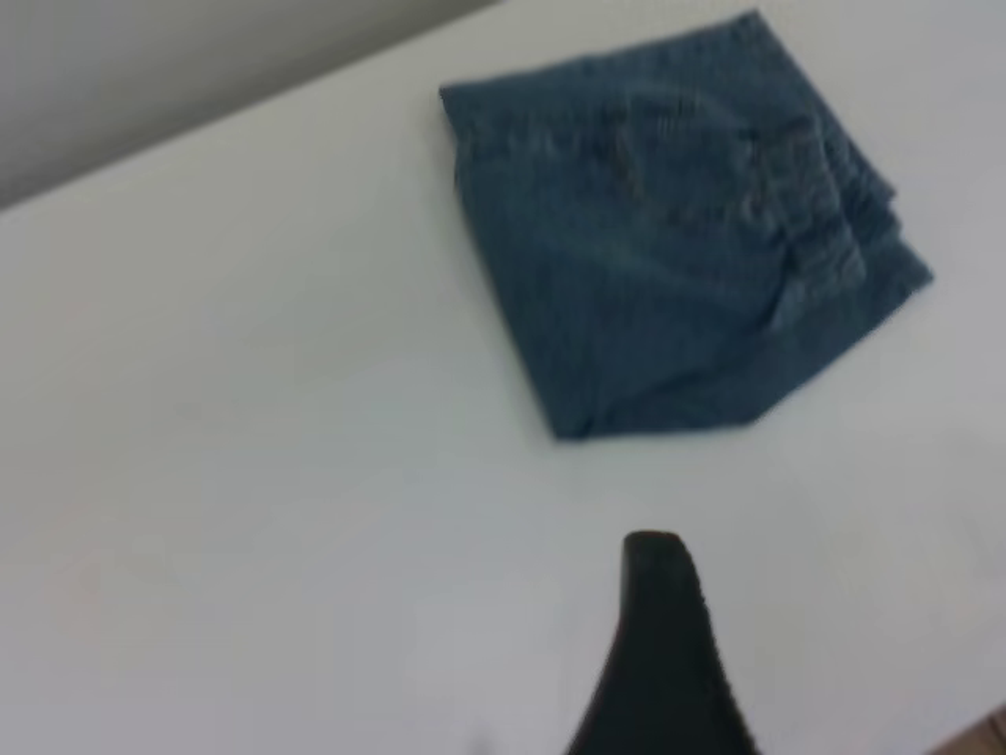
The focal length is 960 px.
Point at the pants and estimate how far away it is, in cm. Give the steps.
Location: (660, 236)
Edge pixels: (496, 294), (858, 149)
Size in the image = sqrt((858 - 496)^2 + (294 - 149)^2) = 390 px
Real size ≈ 26.9 cm
Distance from the camera = focal length * real size / size in the image = 960 * 26.9 / 390 = 66.2 cm
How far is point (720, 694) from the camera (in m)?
0.090
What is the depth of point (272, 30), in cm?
68.8
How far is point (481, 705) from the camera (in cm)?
54.4
